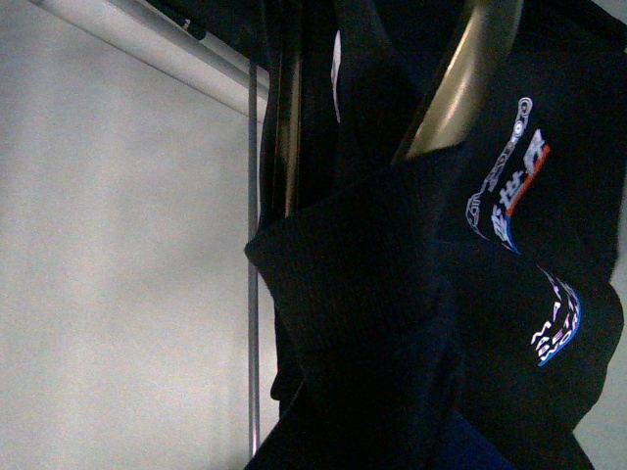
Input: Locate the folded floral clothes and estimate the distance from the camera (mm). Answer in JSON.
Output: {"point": null, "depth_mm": null}
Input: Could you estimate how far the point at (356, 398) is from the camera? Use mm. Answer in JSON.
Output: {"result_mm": 62}
